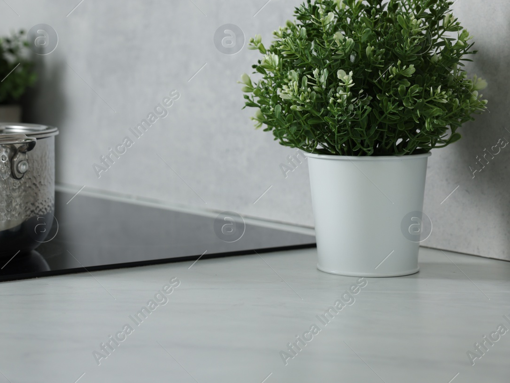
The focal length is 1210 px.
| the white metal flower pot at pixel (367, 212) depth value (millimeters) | 1031 |
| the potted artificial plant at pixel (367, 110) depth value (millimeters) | 1009 |
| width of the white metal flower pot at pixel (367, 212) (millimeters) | 103 |
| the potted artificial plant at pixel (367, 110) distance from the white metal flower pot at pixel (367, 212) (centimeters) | 8.9 |
